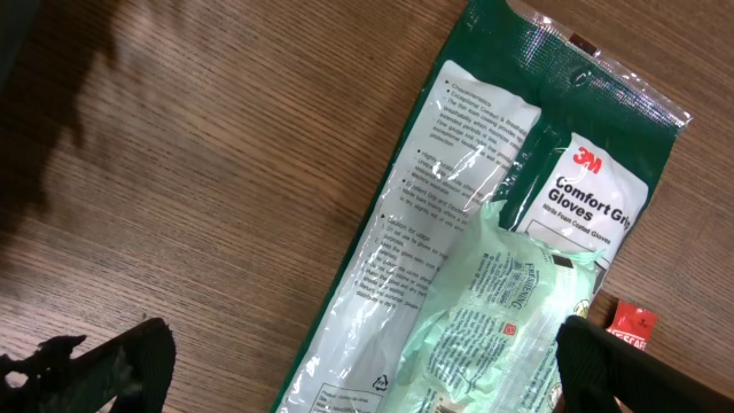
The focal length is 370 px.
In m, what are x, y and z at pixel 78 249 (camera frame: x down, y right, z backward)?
(0.019, -0.131, -0.167)

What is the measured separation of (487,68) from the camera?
0.576ft

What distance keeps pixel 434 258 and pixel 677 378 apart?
0.11 meters

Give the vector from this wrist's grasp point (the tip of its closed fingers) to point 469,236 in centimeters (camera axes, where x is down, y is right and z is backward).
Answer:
(-2.2, 4.1, -5.4)

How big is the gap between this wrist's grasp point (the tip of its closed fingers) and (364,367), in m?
0.09

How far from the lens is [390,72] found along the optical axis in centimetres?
17.7

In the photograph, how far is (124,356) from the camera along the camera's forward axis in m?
0.07

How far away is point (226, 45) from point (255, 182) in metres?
0.06

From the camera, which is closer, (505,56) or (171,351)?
(171,351)

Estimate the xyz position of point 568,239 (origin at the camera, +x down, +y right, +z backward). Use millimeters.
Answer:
(16, 98, -182)

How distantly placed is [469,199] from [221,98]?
0.403 ft

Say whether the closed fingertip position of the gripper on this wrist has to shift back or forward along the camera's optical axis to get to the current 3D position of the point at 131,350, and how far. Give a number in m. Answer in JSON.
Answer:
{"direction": "back", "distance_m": 0.018}

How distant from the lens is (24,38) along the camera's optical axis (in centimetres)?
15.6

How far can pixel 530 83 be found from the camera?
18.1cm

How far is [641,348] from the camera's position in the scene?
0.20 m

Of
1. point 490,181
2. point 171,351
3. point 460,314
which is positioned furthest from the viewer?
point 490,181

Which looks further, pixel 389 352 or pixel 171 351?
pixel 389 352

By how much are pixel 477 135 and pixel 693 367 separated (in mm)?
196

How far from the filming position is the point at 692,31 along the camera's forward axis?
198 millimetres

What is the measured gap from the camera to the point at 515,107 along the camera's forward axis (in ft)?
0.57

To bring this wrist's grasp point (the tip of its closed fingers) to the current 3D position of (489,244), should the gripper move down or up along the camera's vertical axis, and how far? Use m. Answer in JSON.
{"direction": "up", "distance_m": 0.019}

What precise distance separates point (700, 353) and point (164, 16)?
33.7 cm

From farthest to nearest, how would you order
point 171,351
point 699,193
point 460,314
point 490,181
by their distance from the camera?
1. point 699,193
2. point 490,181
3. point 460,314
4. point 171,351

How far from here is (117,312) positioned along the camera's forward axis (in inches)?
6.75

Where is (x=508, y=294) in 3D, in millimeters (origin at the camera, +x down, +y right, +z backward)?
(35, 56, -148)

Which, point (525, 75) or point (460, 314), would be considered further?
point (525, 75)

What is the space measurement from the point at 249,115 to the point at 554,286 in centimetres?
15.1
